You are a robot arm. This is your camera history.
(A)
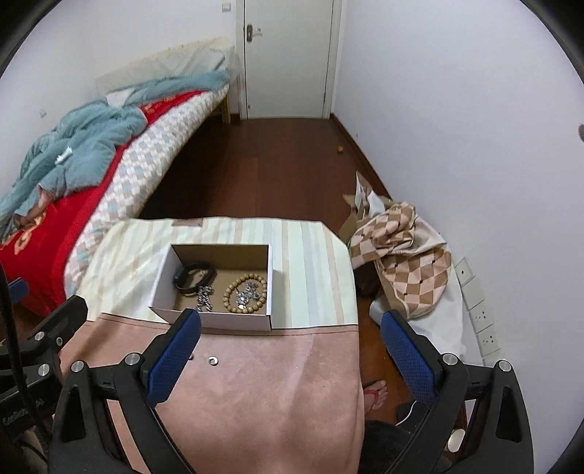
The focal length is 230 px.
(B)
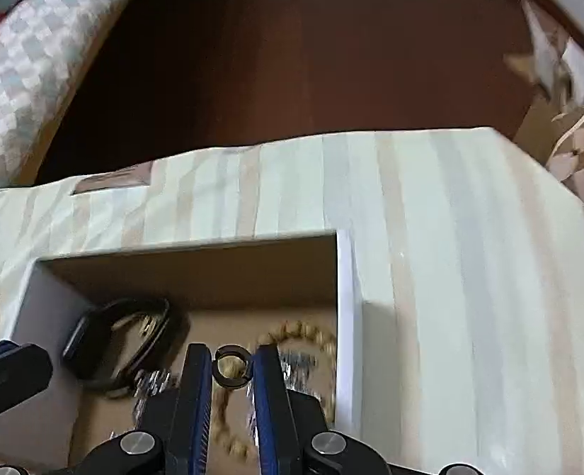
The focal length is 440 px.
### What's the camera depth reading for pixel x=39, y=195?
36.3 cm

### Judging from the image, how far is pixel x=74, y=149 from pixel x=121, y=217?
99.0 cm

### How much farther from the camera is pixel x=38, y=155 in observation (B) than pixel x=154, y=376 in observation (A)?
49.2 cm

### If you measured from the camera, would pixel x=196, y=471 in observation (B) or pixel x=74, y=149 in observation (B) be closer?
pixel x=196, y=471 in observation (B)

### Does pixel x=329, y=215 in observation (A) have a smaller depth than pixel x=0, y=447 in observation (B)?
no

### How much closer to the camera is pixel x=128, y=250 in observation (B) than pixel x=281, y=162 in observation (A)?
125.4 cm

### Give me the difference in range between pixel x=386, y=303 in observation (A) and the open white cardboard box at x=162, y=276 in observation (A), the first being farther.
40.5 cm

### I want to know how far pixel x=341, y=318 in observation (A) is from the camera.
35.1 cm

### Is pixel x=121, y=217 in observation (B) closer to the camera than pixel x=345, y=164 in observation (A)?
yes

